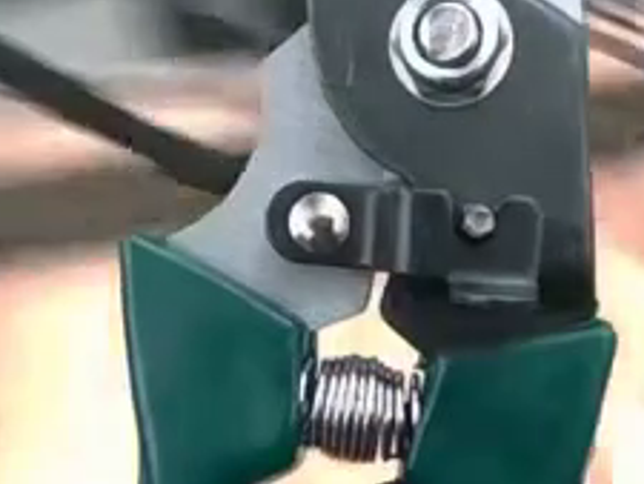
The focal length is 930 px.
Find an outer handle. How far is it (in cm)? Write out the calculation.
Position in the image: (218, 347)
Edge pixels: (137, 421), (300, 427)
Span in the image = √((300 - 137)² + (427 - 421)²) = 163 px
Real span ≈ 1.9 cm
Depth = focal length × real span / span in the image = 930 × 1.9 / 163 = 10.8 cm
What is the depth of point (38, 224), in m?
0.652
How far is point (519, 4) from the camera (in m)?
0.095
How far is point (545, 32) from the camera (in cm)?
9.5
